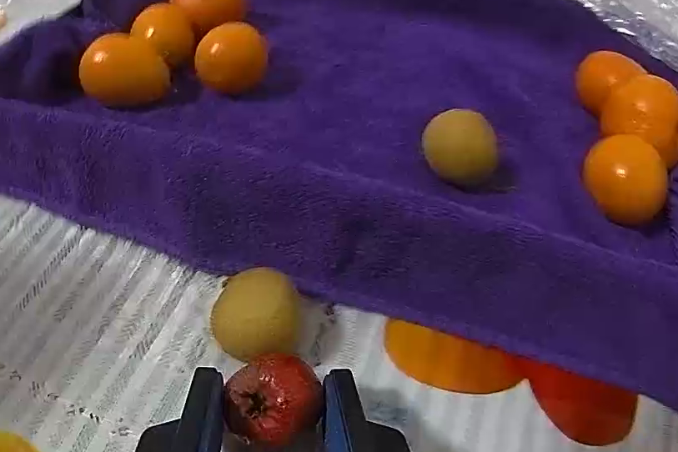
[request] With a dark bar growing down from the image's top, would the yellow-green fruit at pixel 459,147 stay uncovered longer than the small red fruit at pixel 272,404?
[reply] no
[request] If the robot finishes with the small red fruit at pixel 272,404 and moves on to the yellow-green fruit at pixel 459,147, is its sideways motion in the image to the left or right?
[reply] right
[request] If this shot were printed on clear film and looked at from the front, would the small red fruit at pixel 272,404 appear on the right or left of the yellow-green fruit at pixel 459,147?
[reply] left
[request] If you pan a magnifier downward starting at the photo's top edge, which of the yellow-green fruit at pixel 459,147 or the small red fruit at pixel 272,404 does it pass over first?
[reply] the yellow-green fruit
